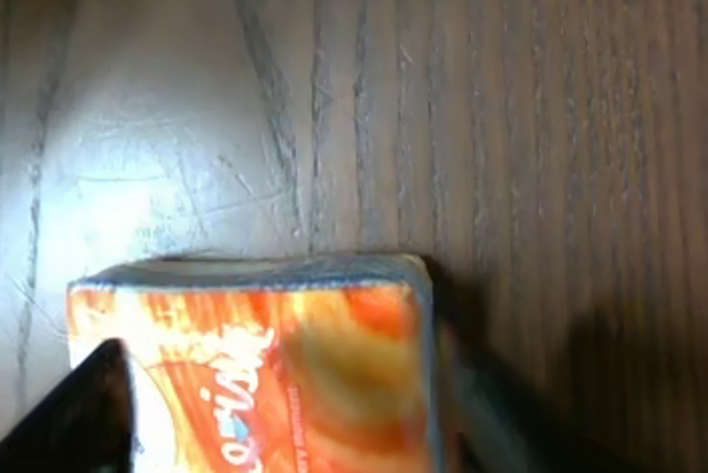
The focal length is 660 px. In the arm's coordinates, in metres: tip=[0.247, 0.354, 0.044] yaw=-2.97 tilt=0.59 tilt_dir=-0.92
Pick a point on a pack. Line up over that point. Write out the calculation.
Pack: pixel (270, 373)
Where the gripper would land: (305, 351)
Gap right in the picture ≈ -0.007 m
Gap up in the picture ≈ -0.005 m
Picture right, in the arm's axes = (cos(yaw), sin(yaw)) = (cos(-2.97), sin(-2.97)) = (-0.985, -0.171)
Picture up, in the arm's axes = (-sin(yaw), cos(yaw)) = (0.171, -0.985)
Move = gap right × picture right + gap up × picture up = -0.007 × (-0.985, -0.171) + (-0.005) × (0.171, -0.985) = (0.006, 0.006) m
New position = tip + move = (0.247, 0.354) + (0.006, 0.006) = (0.253, 0.360) m
Length of the move = √(0.006² + 0.006²) = 0.008 m
Lined up before moving (within 0.02 m)? 0.008 < 0.02, so yes
